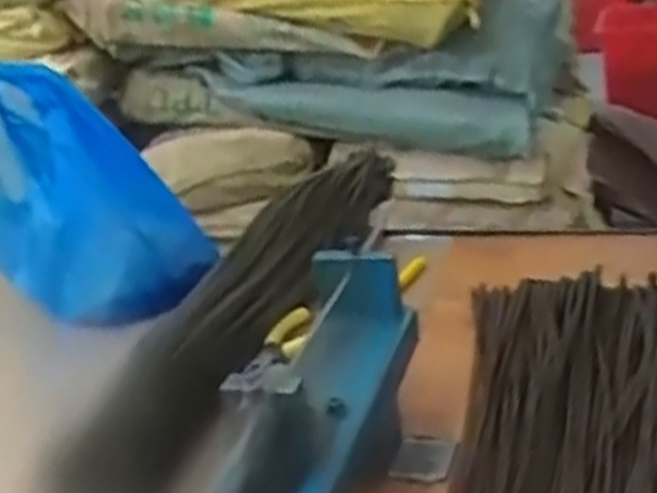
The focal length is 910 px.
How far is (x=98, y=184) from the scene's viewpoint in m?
1.008

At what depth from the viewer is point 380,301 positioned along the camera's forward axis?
756 millimetres

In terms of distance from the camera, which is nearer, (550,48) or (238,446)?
(238,446)

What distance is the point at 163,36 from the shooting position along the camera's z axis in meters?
1.712

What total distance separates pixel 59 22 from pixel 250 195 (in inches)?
18.46

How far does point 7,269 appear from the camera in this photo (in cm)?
106.0

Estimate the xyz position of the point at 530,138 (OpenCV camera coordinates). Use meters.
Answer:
(0.335, -0.179, 1.507)

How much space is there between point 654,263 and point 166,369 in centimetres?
55.2

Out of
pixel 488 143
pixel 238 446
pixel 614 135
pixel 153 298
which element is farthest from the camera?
pixel 614 135

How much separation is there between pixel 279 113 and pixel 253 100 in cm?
5.4

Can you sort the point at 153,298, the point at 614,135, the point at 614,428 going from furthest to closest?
1. the point at 614,135
2. the point at 153,298
3. the point at 614,428

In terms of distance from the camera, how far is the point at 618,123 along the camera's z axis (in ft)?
7.410

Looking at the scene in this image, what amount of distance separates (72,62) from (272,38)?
0.405 meters

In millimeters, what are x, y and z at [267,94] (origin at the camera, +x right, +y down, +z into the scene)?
(-113, -283, 1721)

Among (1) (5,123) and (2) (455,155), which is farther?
(2) (455,155)

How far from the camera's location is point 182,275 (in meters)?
1.055

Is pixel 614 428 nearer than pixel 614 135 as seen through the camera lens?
Yes

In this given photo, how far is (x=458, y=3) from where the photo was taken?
4.466ft

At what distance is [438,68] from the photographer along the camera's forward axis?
1.563 m

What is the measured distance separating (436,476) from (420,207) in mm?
1013

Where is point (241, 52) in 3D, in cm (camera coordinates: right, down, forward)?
(-15.6, -35.0, 167.2)

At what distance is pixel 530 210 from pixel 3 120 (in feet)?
3.309

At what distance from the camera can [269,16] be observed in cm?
159.3
